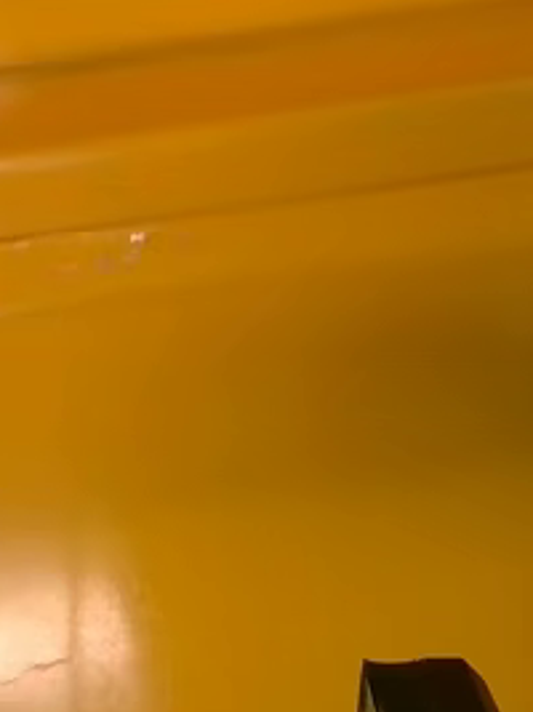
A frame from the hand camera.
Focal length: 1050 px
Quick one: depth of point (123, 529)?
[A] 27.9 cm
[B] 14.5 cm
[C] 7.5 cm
[A] 27.9 cm
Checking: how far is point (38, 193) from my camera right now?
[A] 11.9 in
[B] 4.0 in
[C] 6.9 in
[C] 6.9 in
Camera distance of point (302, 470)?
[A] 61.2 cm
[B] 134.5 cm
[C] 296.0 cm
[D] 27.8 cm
[D] 27.8 cm
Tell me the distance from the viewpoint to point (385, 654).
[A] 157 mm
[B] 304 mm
[B] 304 mm
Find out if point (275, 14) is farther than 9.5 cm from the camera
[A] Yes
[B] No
[A] Yes
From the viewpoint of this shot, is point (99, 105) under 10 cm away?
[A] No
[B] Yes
[A] No
